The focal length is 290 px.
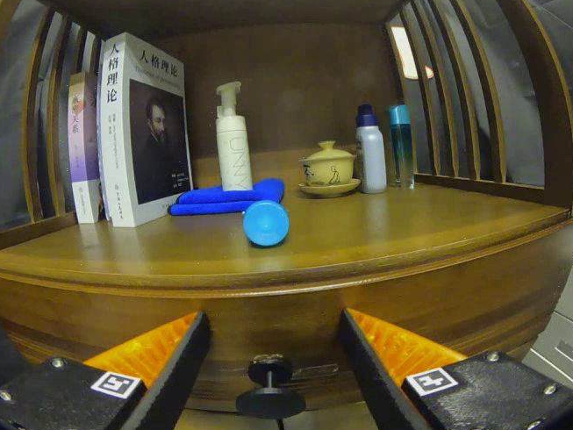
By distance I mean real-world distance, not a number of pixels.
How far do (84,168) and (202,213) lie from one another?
178 millimetres

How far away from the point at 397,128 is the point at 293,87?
0.204m

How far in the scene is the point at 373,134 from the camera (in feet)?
1.196

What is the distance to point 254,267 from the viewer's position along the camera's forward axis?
163 mm

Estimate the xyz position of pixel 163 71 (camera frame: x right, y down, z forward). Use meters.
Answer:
(-0.176, -0.235, 0.337)

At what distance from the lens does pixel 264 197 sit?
0.342 metres

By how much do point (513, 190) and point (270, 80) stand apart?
43.0 centimetres

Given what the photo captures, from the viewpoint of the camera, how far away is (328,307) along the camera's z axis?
0.148 metres

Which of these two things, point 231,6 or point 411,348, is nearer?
point 411,348

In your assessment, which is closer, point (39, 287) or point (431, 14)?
point (39, 287)

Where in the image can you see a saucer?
(329, 191)

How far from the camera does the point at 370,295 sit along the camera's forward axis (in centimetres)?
14.8

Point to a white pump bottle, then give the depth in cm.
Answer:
[232, 140], 37.5 cm

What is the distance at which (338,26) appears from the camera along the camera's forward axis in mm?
434

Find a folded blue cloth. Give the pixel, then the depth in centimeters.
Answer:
(226, 198), 34.5 centimeters

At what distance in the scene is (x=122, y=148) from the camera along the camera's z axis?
0.886ft

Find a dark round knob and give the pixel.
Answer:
(270,386)

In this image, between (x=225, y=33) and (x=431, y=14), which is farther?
(x=225, y=33)

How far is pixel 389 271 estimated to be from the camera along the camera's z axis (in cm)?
15.5

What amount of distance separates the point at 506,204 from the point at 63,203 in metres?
0.519

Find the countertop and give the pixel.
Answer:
(368,235)

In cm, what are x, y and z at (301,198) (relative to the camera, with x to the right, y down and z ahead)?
(2.1, -2.6, 40.2)
